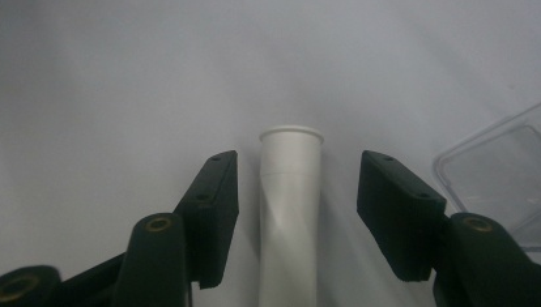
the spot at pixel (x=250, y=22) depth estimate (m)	0.153
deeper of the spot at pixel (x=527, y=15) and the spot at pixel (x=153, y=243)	spot at pixel (x=527, y=15)
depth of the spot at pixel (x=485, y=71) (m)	0.151
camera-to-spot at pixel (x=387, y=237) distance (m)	0.076
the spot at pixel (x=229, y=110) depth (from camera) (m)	0.136
